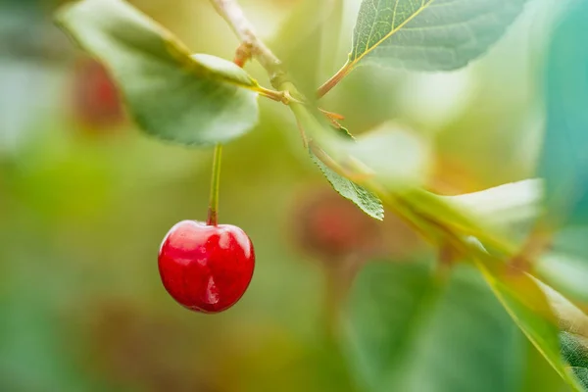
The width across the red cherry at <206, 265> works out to 20 millimetres.
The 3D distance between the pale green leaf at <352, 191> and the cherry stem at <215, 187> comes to 47 millimetres.
